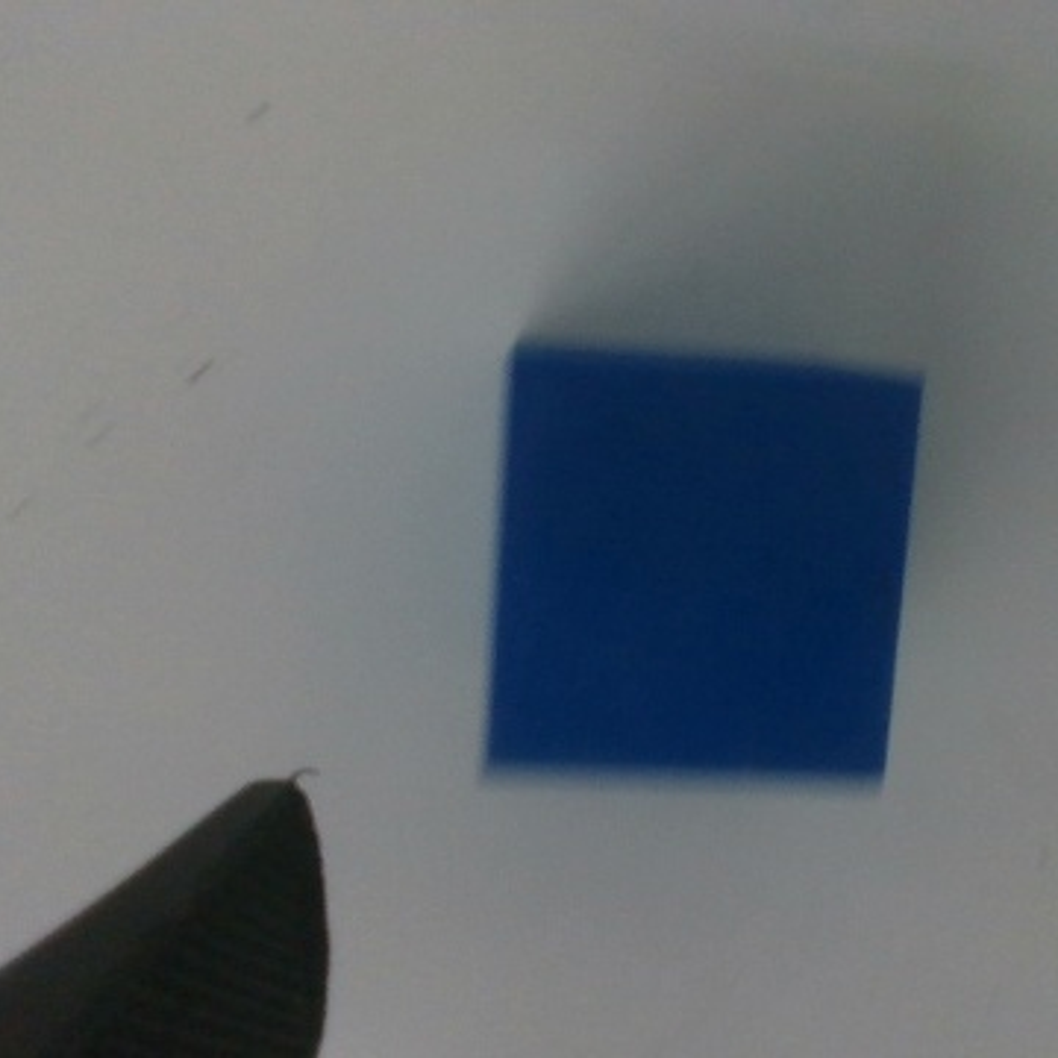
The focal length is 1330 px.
How wide does the blue cube measure?
1. 0.049 meters 2. 0.023 meters
Answer: 1. 0.049 meters
how far away is the blue cube from the camera in this shot
1. 0.073 meters 2. 0.159 meters 3. 0.108 meters 4. 0.234 meters
Answer: 2. 0.159 meters
